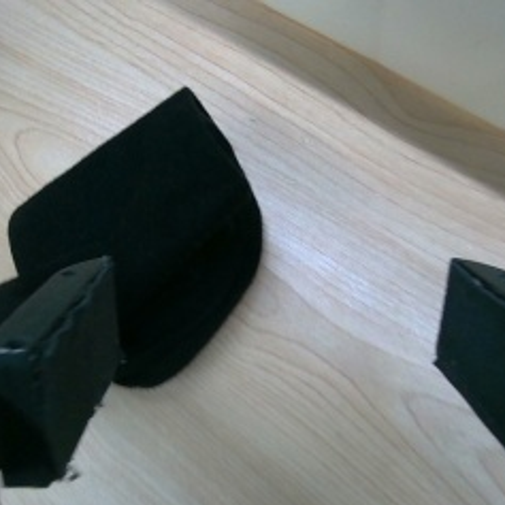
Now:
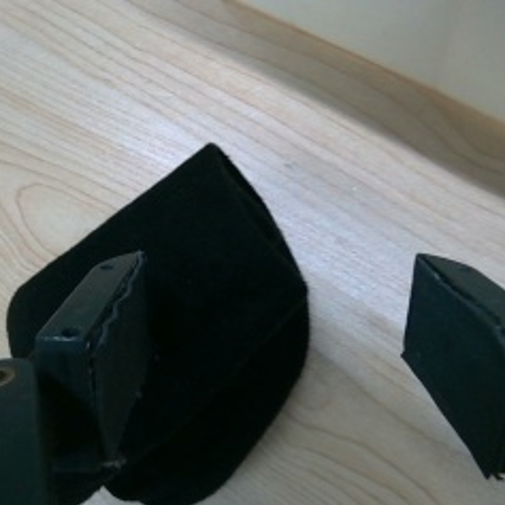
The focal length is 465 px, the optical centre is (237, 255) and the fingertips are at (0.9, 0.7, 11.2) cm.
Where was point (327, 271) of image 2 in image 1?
[280, 206]
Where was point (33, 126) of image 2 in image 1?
[31, 79]
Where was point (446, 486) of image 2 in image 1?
[368, 378]
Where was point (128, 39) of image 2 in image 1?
[121, 8]
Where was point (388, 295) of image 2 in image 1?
[328, 225]
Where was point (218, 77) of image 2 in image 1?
[197, 45]
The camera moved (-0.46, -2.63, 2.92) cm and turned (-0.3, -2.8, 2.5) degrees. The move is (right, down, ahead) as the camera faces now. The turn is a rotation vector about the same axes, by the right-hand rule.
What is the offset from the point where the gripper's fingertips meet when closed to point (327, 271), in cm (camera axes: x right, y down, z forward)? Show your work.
Match in image 1: (280, 206)
Lens distortion: small
With the camera's turn undone = (280, 206) rotated by (0.3, 2.8, -2.5) degrees = (301, 201)
Shift in y = 201 - 271 = -70 px
Pixels from centre = 201 - 255 = -54 px
Depth = (focal length × move down - pixels from centre × move ahead) / shift = (465 × (-2.63) - (-54) × 2.92) / (-70) = (-1222.95 - (-157.68)) / (-70) = -1065.27 / (-70) = 15.2 cm
Right of the camera = (x - centre x) × depth / focal length = (327 - 237) × 15.2 / 465 = 2.9 cm
Down from the camera = (y - centre y) × depth / focal length = (271 - 255) × 15.2 / 465 = 0.5 cm
Offset = (right, down, depth) - fingertips = (2.9, 0.5, 15.2) - (0.9, 0.7, 11.2) = (2.0, -0.2, 4.0) cm
Between the fingers? no
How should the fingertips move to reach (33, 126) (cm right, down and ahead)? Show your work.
Match in image 1: (31, 79)
Lens distortion: small
With the camera's turn undone = (31, 79) rotated by (0.3, 2.8, -2.5) degrees = (50, 88)
Shift in y = 88 - 126 = -38 px
Pixels from centre = 88 - 255 = -167 px
Depth = (focal length × move down - pixels from centre × move ahead) / shift = (465 × (-2.63) - (-167) × 2.92) / (-38) = (-1222.95 - (-487.64)) / (-38) = -735.31 / (-38) = 19.4 cm
Right of the camera = (x - centre x) × depth / focal length = (33 - 237) × 19.4 / 465 = -8.5 cm
Down from the camera = (y - centre y) × depth / focal length = (126 - 255) × 19.4 / 465 = -5.4 cm
Offset = (right, down, depth) - fingertips = (-8.5, -5.4, 19.4) - (0.9, 0.7, 11.2) = (-9.4, -6.1, 8.2) cm
Between the fingers? no
